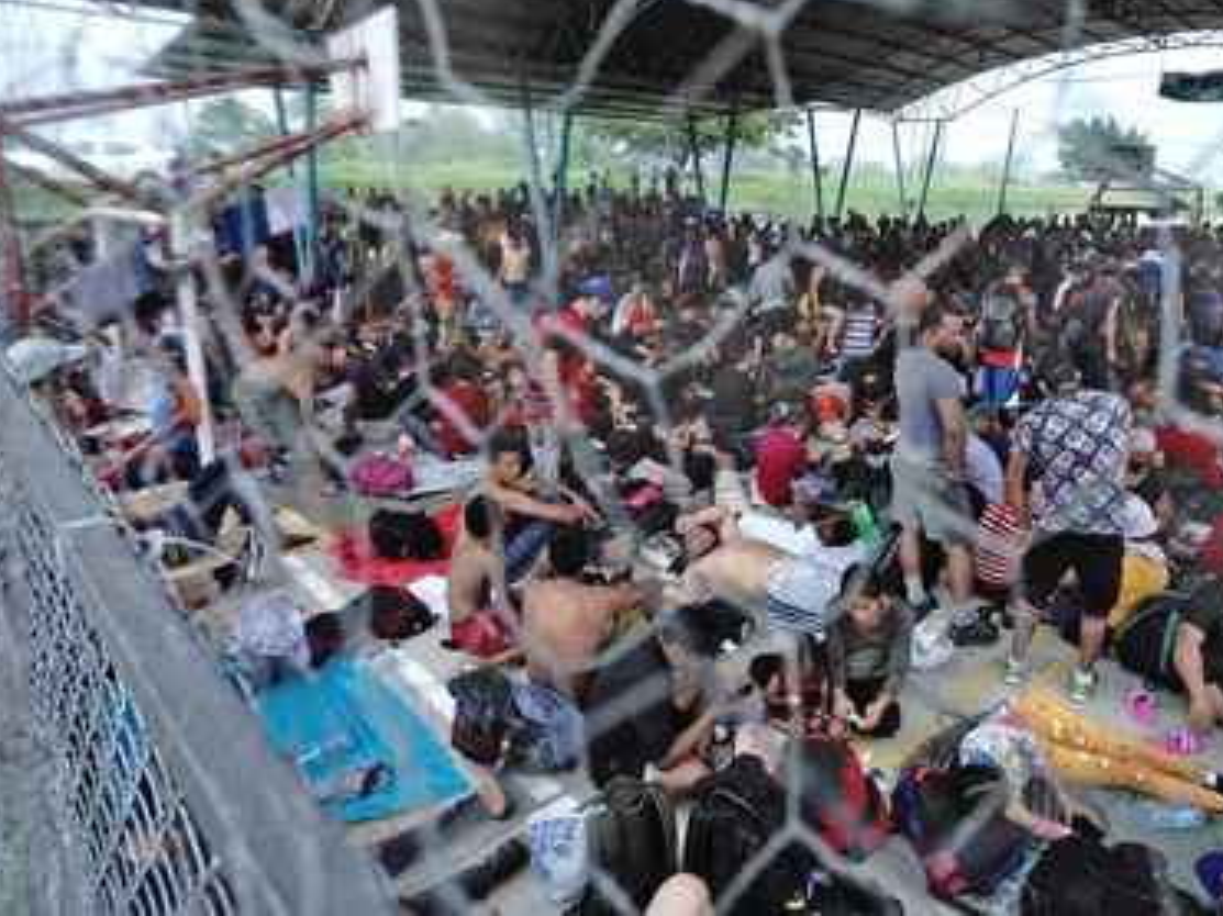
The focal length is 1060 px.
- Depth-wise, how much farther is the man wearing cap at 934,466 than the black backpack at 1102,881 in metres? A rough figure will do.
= 1.6
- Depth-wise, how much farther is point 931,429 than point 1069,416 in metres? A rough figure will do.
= 0.6
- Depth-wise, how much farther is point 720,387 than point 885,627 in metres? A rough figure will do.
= 2.5
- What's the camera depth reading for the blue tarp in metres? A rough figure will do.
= 4.2
